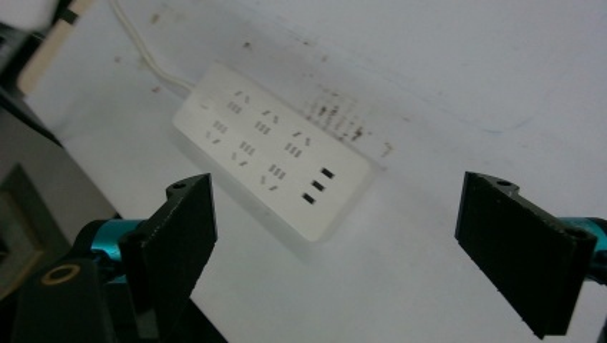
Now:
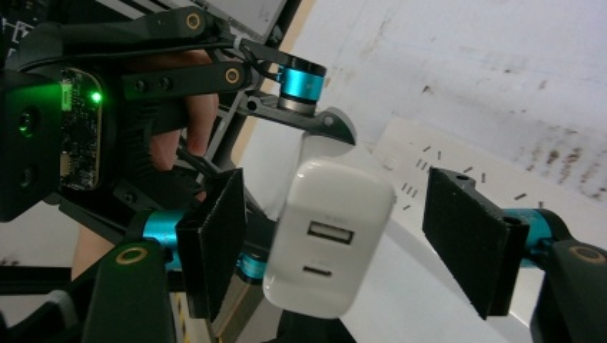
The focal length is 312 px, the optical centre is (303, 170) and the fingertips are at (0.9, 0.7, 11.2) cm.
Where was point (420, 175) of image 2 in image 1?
[230, 114]
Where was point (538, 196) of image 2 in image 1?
[308, 135]
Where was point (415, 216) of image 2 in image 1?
[226, 149]
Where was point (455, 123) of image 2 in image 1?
[265, 78]
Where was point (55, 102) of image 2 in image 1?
out of view
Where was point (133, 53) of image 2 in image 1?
out of view
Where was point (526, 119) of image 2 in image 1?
[311, 81]
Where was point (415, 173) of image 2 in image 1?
[226, 112]
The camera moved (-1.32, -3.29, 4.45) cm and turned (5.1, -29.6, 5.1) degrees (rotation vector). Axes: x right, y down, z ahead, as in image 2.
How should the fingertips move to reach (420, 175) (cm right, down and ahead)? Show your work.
Same point in image 1: (230, 114)
Lens distortion: small
Corrected for the turn = (230, 114) rotated by (-5.1, 29.6, -5.1) degrees = (391, 142)
Parallax in y = 142 − 175 = -33 px
Pixels from centre = 142 − 170 = -28 px
Depth = (focal length × move down − pixels from centre × move ahead) / parallax = (312 × (-3.29) − (-28) × 4.45) / (-33) = (-1026.48 − (-124.6)) / (-33) = -901.88 / (-33) = 27.3 cm
Right of the camera = (x − centre x) × depth / focal length = (420 − 303) × 27.3 / 312 = 10.2 cm
Down from the camera = (y − centre y) × depth / focal length = (175 − 170) × 27.3 / 312 = 0.4 cm
Offset = (right, down, depth) − fingertips = (10.2, 0.4, 27.3) − (0.9, 0.7, 11.2) = (9.3, -0.3, 16.1) cm
Between the fingers? no
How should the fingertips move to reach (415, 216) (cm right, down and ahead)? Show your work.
Same point in image 1: (226, 149)
Lens distortion: small
Corrected for the turn = (226, 149) rotated by (-5.1, 29.6, -5.1) degrees = (390, 177)
Parallax in y = 177 − 216 = -39 px
Pixels from centre = 177 − 170 = 7 px
Depth = (focal length × move down − pixels from centre × move ahead) / parallax = (312 × (-3.29) − 7 × 4.45) / (-39) = (-1026.48 − 31.15) / (-39) = -1057.63 / (-39) = 27.1 cm
Right of the camera = (x − centre x) × depth / focal length = (415 − 303) × 27.1 / 312 = 9.7 cm
Down from the camera = (y − centre y) × depth / focal length = (216 − 170) × 27.1 / 312 = 4.0 cm
Offset = (right, down, depth) − fingertips = (9.7, 4.0, 27.1) − (0.9, 0.7, 11.2) = (8.8, 3.3, 15.9) cm
Between the fingers? no
